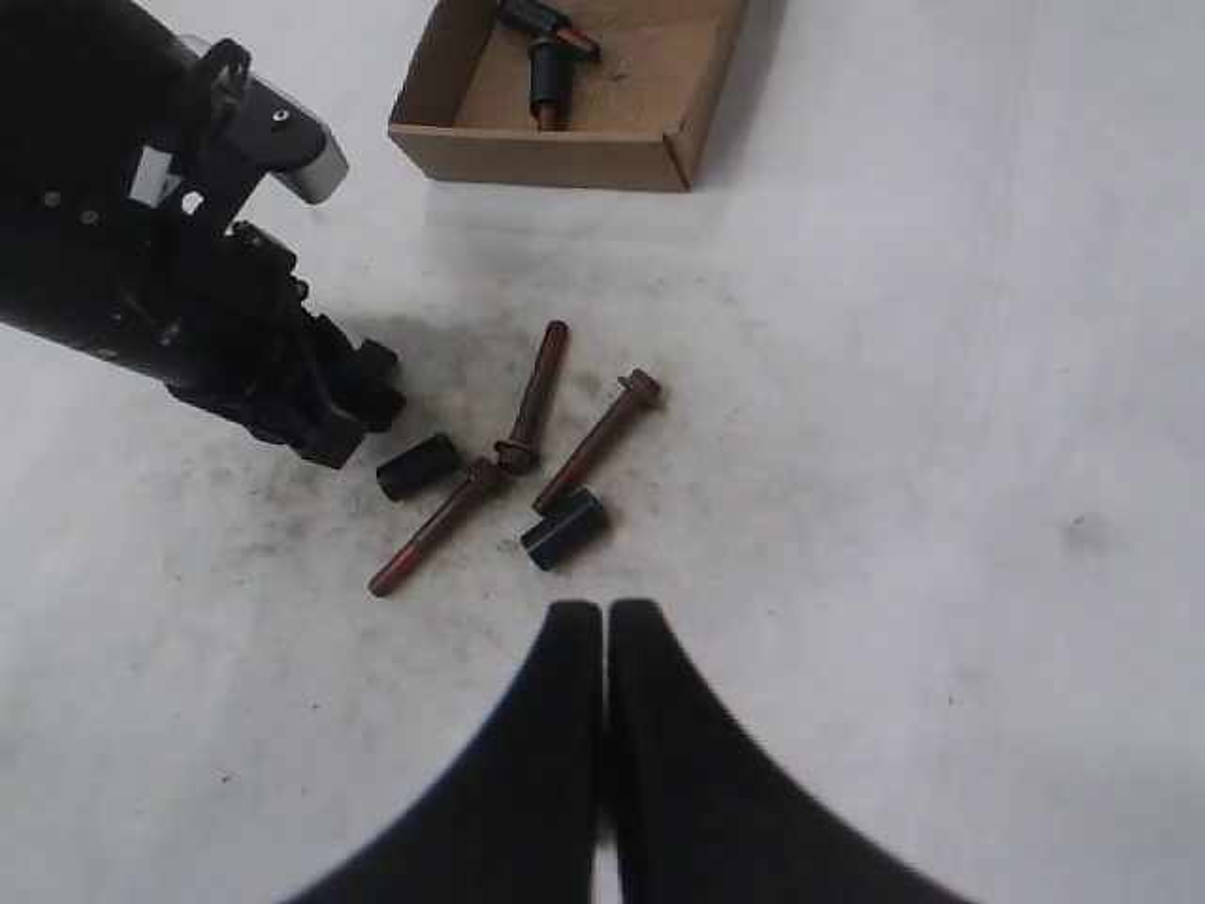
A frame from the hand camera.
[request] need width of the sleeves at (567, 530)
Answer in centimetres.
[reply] 1.8
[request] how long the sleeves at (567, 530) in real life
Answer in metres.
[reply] 0.037
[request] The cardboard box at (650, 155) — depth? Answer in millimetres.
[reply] 418
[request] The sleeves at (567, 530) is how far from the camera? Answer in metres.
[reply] 0.374
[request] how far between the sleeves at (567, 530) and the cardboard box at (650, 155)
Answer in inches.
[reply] 6.8
